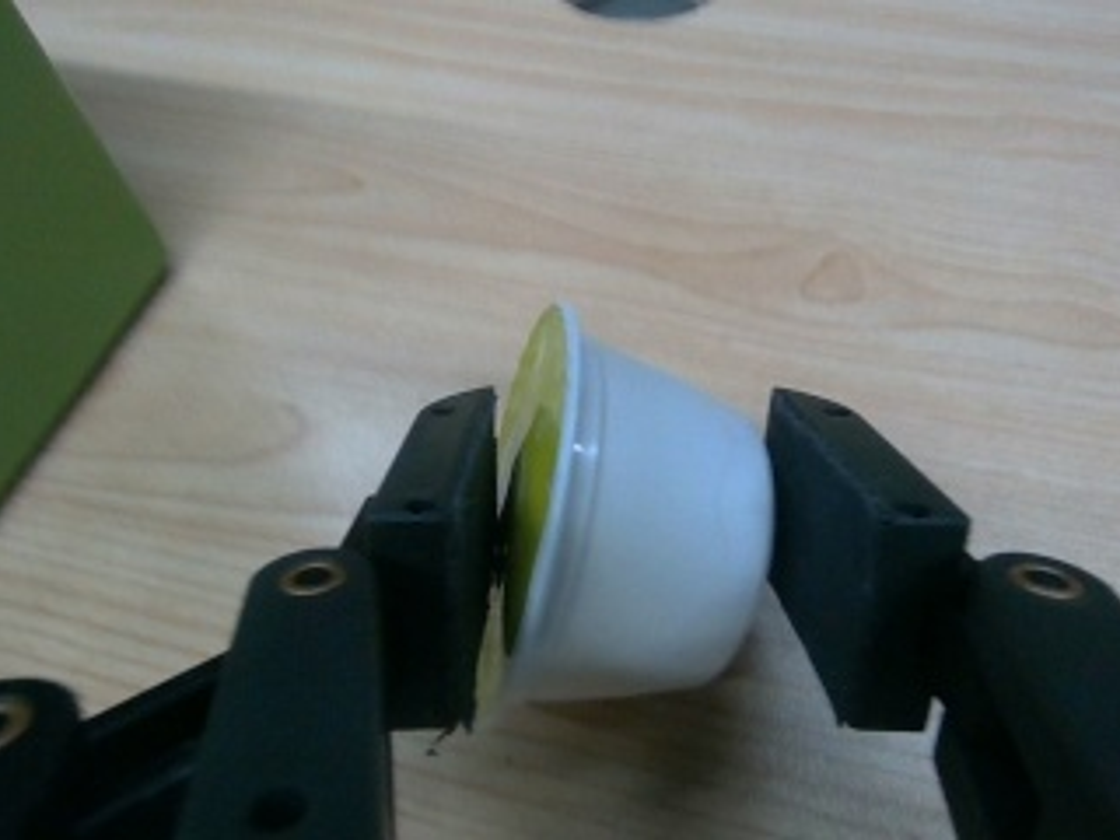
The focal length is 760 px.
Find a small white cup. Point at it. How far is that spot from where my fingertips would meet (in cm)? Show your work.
Where the fingertips would meet: pixel (615, 463), depth ~ 11.2 cm
Small white cup: pixel (663, 526), depth ~ 8.1 cm
Forward = object depth - fingertip depth = 8.1 - 11.2 = -3.1 cm
Right of the fingertips ~ 0.3 cm
Down from the fingertips ~ 0.5 cm
Distance = sqrt(forward**2 + right**2 + down**2) = sqrt((-3.1)**2 + 0.3**2 + 0.5**2) = 3.2 cm
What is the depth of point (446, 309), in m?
0.152
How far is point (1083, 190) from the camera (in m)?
0.165
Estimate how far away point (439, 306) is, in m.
0.153
